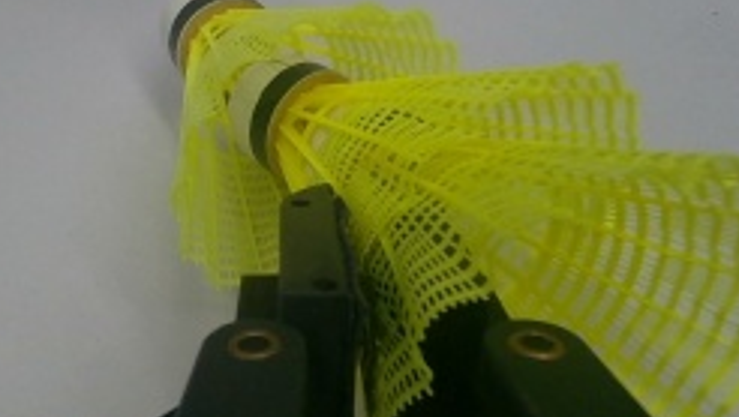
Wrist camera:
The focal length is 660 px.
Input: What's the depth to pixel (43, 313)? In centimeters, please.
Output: 13.1
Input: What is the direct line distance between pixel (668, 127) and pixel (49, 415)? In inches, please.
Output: 6.6
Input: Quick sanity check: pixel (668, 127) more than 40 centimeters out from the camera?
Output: no
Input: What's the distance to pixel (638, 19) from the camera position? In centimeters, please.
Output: 21.0
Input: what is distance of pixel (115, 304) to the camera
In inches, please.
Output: 5.3
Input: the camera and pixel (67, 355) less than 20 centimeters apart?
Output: yes
